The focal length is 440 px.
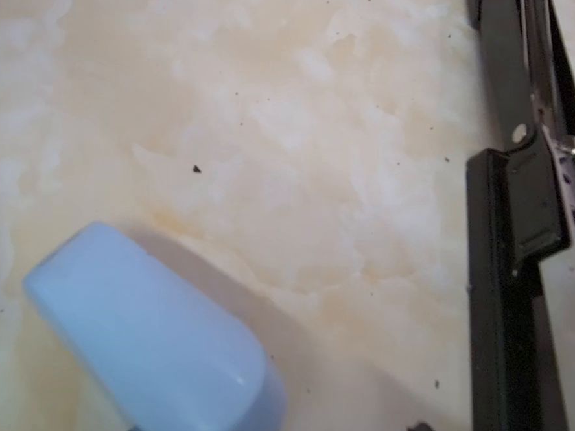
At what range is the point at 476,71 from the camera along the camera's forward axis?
0.642 ft

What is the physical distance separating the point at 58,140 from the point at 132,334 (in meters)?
0.076

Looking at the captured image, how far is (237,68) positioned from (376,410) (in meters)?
0.115

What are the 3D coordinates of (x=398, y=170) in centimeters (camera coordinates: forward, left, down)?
(15.9, -4.0, -1.5)

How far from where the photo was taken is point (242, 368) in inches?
3.00

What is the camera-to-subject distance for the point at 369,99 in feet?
0.559

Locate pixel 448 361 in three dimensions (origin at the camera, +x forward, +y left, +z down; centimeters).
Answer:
(13.2, -4.7, 4.0)

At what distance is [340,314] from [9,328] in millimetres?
86

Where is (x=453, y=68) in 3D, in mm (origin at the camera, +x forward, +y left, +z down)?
(193, -73, -61)

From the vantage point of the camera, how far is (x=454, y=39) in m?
0.201

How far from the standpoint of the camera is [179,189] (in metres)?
0.132

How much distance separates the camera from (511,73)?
0.168 metres

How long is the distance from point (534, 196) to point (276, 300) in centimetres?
8.6

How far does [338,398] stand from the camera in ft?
0.389

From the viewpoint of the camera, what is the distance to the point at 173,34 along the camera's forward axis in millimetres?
158

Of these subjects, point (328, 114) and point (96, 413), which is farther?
point (328, 114)

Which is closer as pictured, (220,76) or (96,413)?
(96,413)

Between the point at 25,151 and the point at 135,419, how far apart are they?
0.285 ft

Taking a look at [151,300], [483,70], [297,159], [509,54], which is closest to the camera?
[151,300]

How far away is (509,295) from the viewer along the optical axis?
13.6cm

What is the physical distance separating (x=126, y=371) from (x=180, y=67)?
4.25 inches

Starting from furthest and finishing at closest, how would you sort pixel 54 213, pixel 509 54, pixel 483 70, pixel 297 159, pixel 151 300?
1. pixel 483 70
2. pixel 509 54
3. pixel 297 159
4. pixel 54 213
5. pixel 151 300

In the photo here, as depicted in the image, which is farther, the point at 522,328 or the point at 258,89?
the point at 258,89
